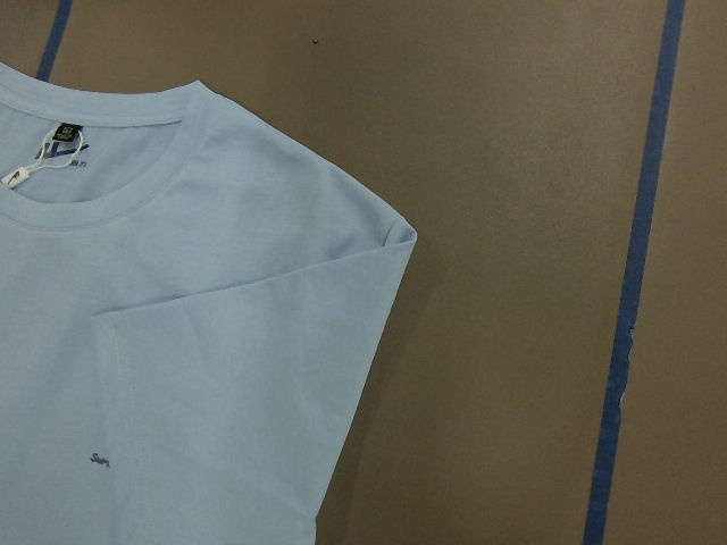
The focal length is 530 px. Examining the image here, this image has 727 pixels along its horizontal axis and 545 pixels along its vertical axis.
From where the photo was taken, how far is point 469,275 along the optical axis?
0.309 metres

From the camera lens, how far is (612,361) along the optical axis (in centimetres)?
29.2

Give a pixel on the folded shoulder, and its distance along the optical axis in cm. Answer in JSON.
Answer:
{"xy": [340, 240], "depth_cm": 31.8}

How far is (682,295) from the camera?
0.963ft

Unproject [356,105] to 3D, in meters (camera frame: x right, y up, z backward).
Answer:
(-0.006, 0.106, -0.334)

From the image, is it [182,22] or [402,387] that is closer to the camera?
[402,387]

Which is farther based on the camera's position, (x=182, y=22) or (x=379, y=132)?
(x=182, y=22)

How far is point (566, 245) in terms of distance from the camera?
305mm

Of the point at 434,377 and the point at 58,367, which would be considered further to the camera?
the point at 58,367

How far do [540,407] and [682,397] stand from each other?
7.6 centimetres

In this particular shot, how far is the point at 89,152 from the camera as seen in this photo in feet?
1.147

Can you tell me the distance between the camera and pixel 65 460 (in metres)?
0.317

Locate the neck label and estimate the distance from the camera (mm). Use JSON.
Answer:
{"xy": [68, 133], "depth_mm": 351}

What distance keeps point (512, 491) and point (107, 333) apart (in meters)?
0.258

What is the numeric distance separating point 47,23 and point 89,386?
25.7 cm

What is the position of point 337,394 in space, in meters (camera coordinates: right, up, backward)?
(-0.016, -0.072, -0.304)

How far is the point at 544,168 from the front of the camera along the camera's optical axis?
31.4cm

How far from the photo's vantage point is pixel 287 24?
1.144 ft
